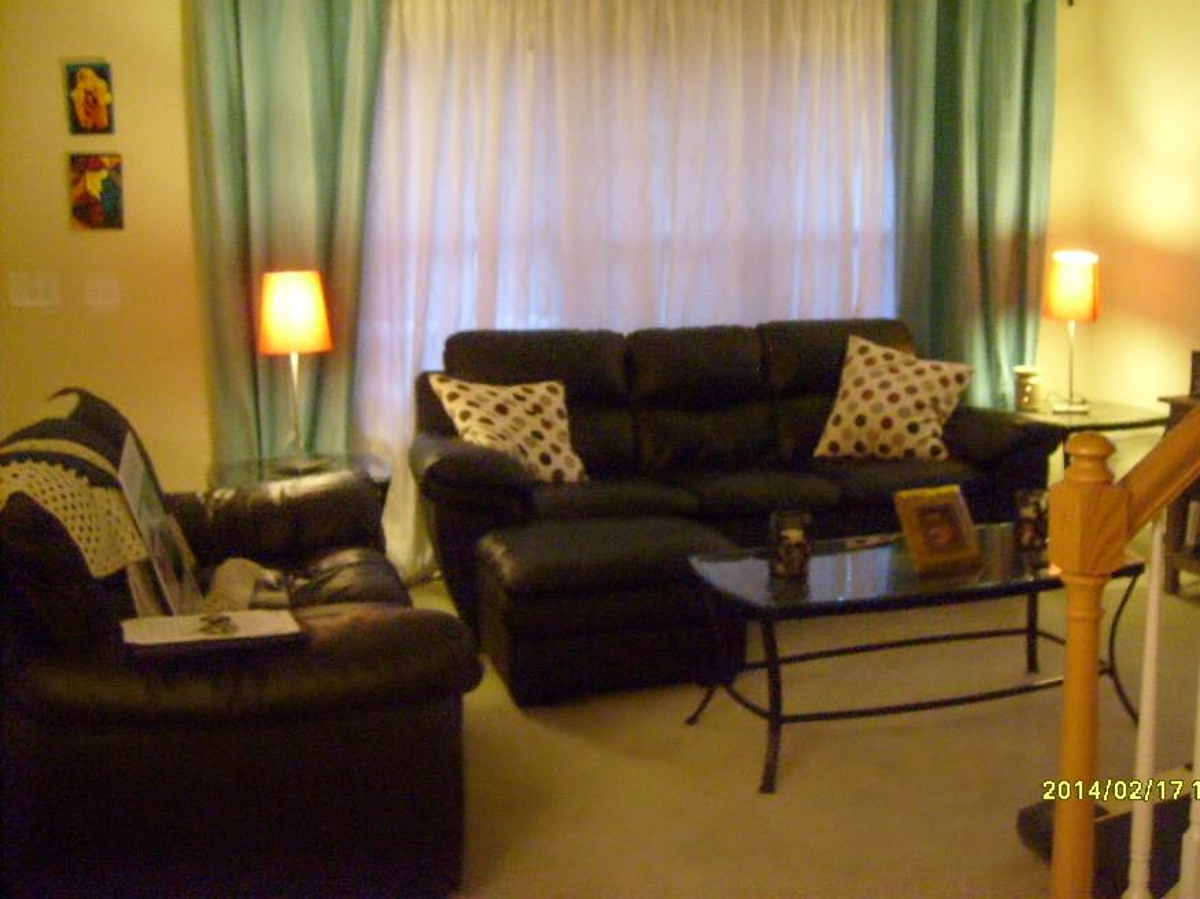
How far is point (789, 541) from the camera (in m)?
3.905
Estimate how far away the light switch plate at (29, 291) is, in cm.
510.5
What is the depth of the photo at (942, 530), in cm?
406.5
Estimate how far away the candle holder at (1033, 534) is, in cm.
427.8
